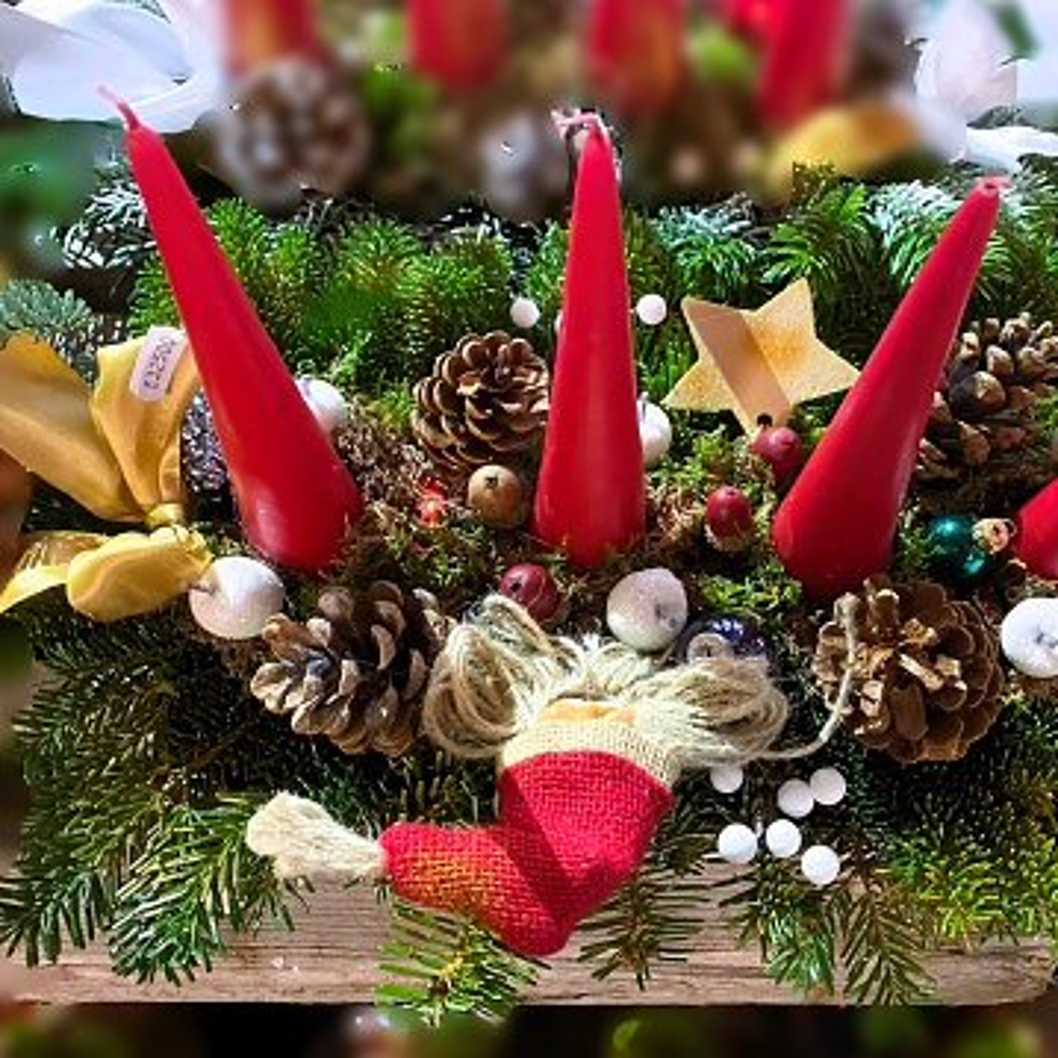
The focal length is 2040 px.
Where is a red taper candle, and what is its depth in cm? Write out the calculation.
Position in the image: (246, 378)
Endpoints: (116, 101), (328, 561)
Size in pixels = sqrt((328 - 116)^2 + (561 - 101)^2) = 507 px
Actual size: about 19.0 cm
Depth = focal length * actual size / size in pixels = 2040 * 19.0 / 507 = 76.4 cm
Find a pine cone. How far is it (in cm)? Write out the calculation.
Position in the image: (355, 667)
Endpoints: (266, 705), (449, 623)
Size in pixels = sqrt((449 - 266)^2 + (705 - 623)^2) = 201 px
Actual size: about 7.6 cm
Depth = focal length * actual size / size in pixels = 2040 * 7.6 / 201 = 77.1 cm
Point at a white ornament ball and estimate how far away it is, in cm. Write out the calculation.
Position in the image: (237, 596)
Endpoints: (193, 611), (284, 584)
Size in pixels = sqrt((284 - 193)^2 + (611 - 584)^2) = 95 px
Actual size: about 3.7 cm
Depth = focal length * actual size / size in pixels = 2040 * 3.7 / 95 = 79.5 cm
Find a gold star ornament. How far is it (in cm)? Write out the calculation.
Position in the image: (758, 361)
Endpoints: (673, 387), (850, 363)
Size in pixels = sqrt((850 - 673)^2 + (387 - 363)^2) = 179 px
Actual size: about 7.5 cm
Depth = focal length * actual size / size in pixels = 2040 * 7.5 / 179 = 85.5 cm
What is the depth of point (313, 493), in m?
0.80
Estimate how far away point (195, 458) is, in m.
0.85
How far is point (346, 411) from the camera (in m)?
0.85
